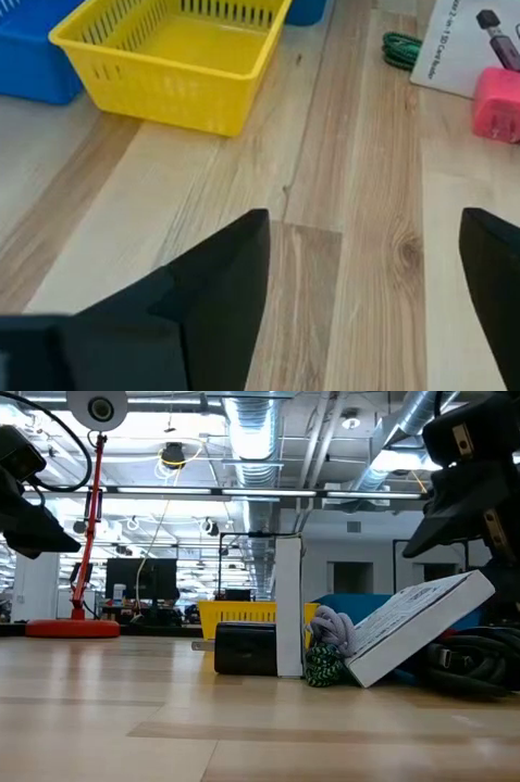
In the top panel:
[request] How far apart sideways are the gripper tips and the pink block located at (502, 105), and in what direction (inches)? Reply in plain English.
[reply] It comes to 4.0 in to the right.
[request] How far does the arm still need to advance before the fingertips are even with the pink block located at (502, 105) (inches)? Reply in plain English.
[reply] The pink block located at (502, 105) is 7.6 in ahead.
